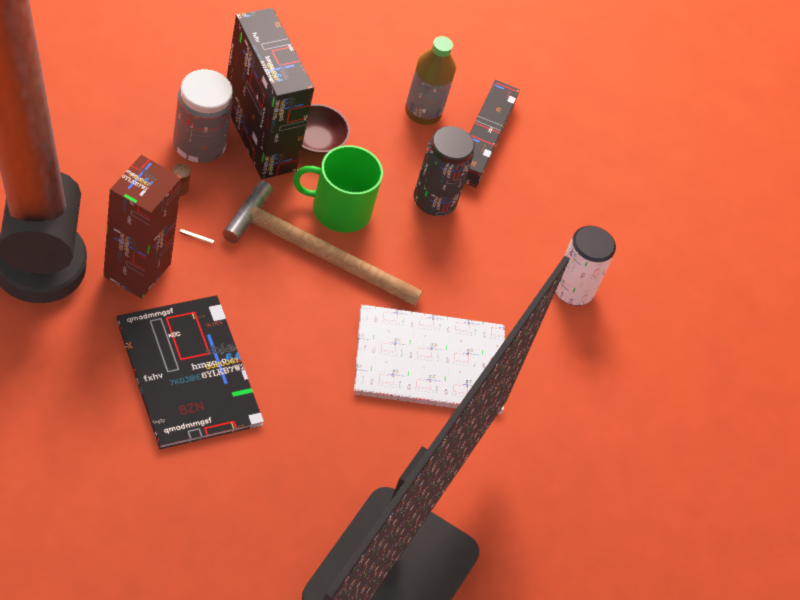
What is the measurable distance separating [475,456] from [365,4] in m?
0.861

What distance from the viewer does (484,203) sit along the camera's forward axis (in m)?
2.741

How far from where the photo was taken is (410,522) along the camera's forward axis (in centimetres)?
215.4

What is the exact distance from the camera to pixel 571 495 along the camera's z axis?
97.36 inches

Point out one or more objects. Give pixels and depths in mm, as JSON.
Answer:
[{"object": "box", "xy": [268, 92], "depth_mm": 2558}, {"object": "bottle", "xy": [431, 83], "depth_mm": 2729}]

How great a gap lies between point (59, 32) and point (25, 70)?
2.164ft

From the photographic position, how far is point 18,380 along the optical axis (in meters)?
2.417

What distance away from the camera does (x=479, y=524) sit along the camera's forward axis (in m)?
2.420

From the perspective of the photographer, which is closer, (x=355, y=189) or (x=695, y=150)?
(x=355, y=189)

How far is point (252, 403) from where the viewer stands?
2450 millimetres

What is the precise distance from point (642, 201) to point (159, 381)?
848mm

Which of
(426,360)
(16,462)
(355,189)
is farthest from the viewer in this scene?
(355,189)

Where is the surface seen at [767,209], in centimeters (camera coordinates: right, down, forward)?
(59.3, -14.6, 284.0)

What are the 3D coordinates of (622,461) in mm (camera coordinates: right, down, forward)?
(318, 231, 2520)

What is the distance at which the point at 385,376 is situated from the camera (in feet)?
8.245

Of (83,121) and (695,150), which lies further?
(695,150)

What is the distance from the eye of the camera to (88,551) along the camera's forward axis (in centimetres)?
229.4

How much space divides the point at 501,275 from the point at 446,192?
15.1cm
